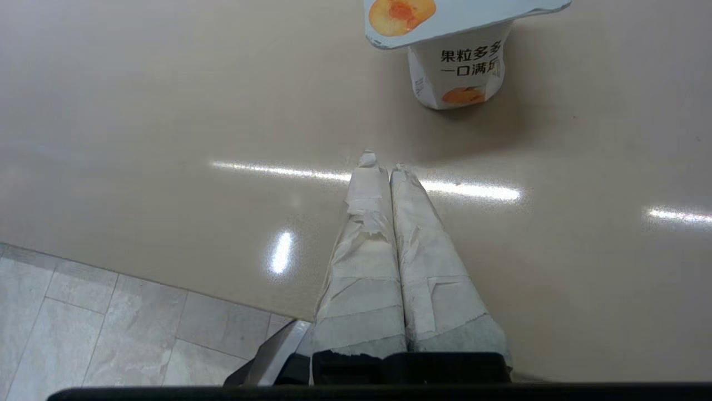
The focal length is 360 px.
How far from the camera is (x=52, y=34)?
266mm

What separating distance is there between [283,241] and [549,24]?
15.4cm

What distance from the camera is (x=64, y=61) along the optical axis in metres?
0.253

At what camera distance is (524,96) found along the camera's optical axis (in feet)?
0.502

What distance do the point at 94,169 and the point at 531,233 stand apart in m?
0.241

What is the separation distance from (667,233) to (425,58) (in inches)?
4.14

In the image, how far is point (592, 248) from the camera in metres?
0.131

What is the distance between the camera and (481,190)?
147 millimetres

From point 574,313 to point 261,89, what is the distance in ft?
0.582

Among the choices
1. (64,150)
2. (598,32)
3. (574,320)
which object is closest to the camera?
(574,320)

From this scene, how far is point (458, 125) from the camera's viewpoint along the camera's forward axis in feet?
0.518

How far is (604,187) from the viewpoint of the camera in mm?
135

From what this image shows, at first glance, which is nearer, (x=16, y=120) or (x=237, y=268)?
(x=237, y=268)

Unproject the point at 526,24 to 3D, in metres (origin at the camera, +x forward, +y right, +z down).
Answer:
(0.163, 0.076, -0.080)

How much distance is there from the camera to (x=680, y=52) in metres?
0.140

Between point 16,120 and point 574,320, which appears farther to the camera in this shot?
point 16,120

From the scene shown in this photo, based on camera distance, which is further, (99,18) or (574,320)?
(99,18)

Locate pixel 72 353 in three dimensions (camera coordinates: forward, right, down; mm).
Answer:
(1323, -1068, 568)

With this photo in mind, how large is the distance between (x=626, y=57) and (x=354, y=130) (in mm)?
117

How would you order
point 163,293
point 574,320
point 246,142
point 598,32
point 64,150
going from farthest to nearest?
point 163,293, point 64,150, point 246,142, point 598,32, point 574,320

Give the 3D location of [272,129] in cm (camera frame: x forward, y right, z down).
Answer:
(18.5, -4.4, -3.7)

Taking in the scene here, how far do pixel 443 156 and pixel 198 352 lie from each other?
1277mm

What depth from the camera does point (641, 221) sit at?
129 millimetres
